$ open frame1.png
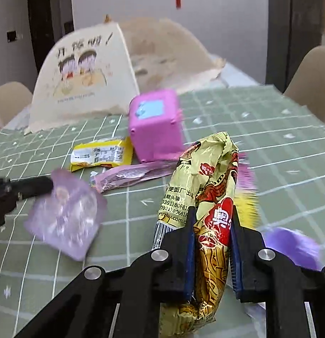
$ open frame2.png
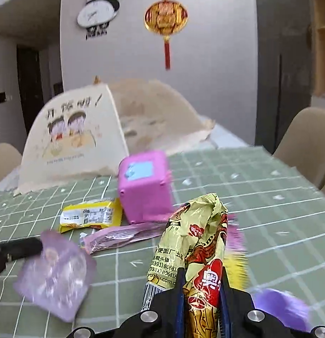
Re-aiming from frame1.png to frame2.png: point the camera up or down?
Up
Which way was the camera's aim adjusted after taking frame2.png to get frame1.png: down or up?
Down
